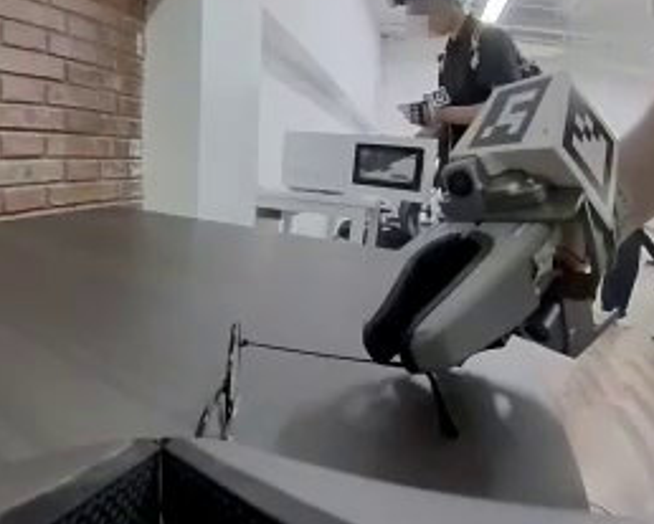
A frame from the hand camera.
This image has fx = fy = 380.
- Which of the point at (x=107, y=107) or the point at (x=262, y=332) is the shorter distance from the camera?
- The point at (x=262, y=332)
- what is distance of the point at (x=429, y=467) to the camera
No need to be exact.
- Around 7 in
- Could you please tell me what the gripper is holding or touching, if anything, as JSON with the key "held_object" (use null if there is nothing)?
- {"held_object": "eyeglasses"}
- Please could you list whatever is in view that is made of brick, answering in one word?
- Wall
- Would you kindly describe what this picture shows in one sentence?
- A grey gripper with a black-and-white patterned marker block on it holds a pair of eyeglasses over a grey table, with a brick wall to the left and a person in dark clothing standing in the background.
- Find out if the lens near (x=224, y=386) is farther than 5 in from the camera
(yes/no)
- Yes
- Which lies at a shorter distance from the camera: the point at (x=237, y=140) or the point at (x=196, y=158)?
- The point at (x=196, y=158)
